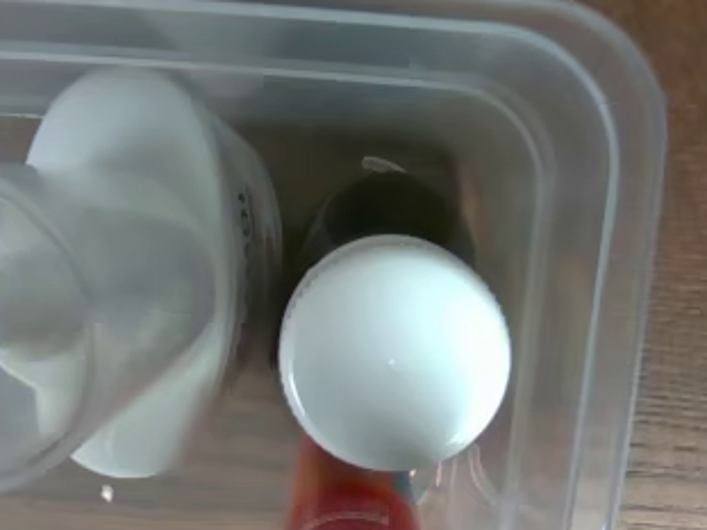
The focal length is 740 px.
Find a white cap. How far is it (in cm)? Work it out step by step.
Location: (394, 330)
Edges: (395, 235), (395, 469)
Span in pixels = 469 - 235 = 234 px
Real span: about 3.0 cm
Distance = focal length * real span / span in pixels = 740 * 3.0 / 234 = 9.5 cm
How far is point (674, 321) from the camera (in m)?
0.207
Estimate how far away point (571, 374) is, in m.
0.211
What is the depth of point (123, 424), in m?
0.109
